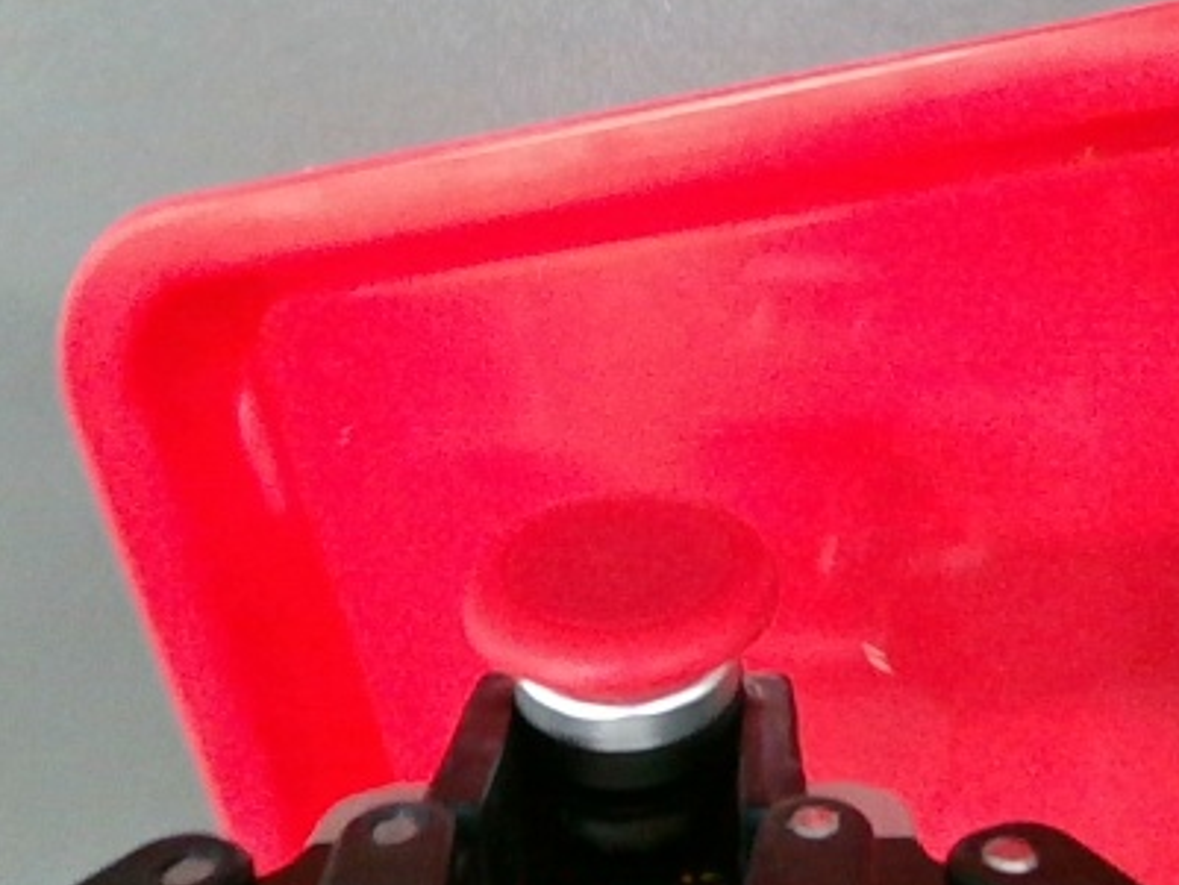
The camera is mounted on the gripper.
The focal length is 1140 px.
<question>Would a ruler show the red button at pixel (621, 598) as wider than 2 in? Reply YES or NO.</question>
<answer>NO</answer>
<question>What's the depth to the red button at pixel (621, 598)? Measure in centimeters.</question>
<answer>13.9 cm</answer>
